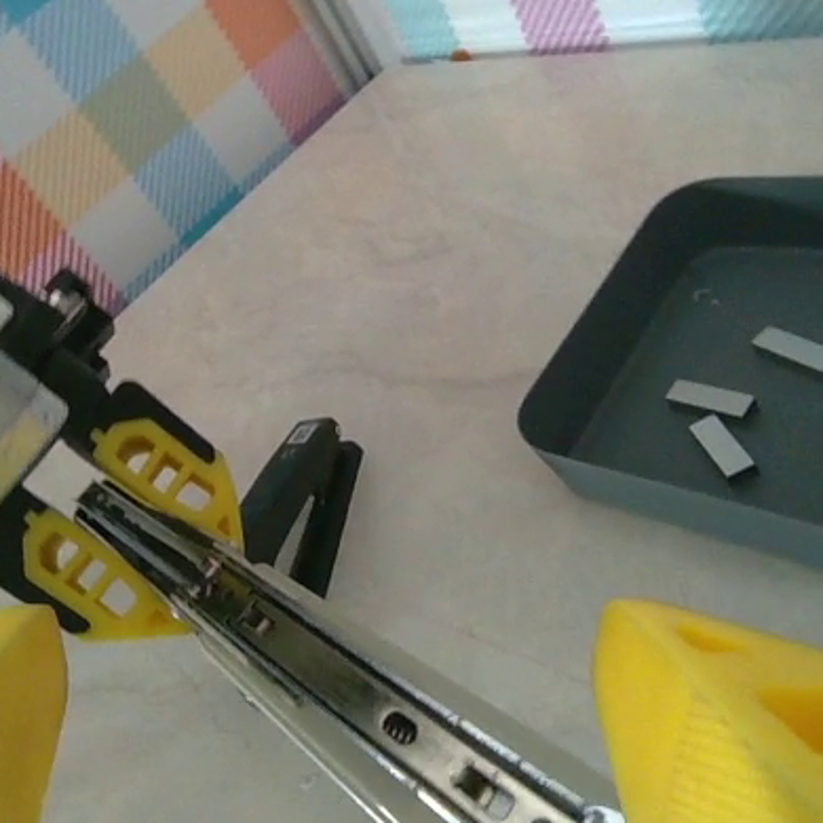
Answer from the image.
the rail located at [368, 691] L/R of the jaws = Right
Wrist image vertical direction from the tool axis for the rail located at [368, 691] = Down
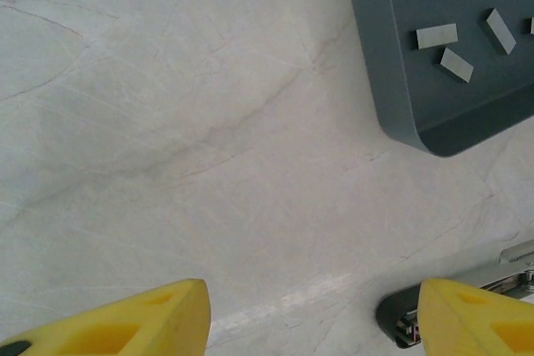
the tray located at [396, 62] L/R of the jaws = Right
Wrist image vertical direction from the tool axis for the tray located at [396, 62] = Up
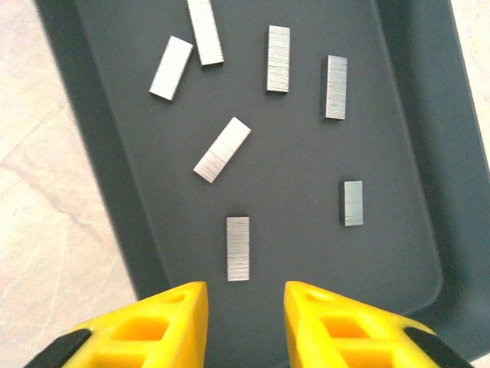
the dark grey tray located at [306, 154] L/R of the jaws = Right
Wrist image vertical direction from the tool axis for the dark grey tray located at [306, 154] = Up
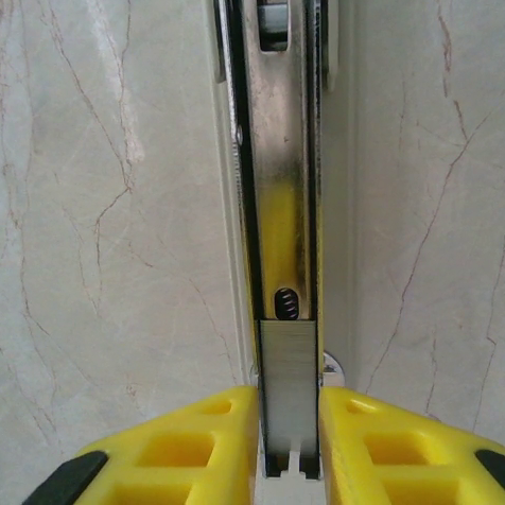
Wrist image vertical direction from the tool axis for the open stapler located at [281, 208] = Up
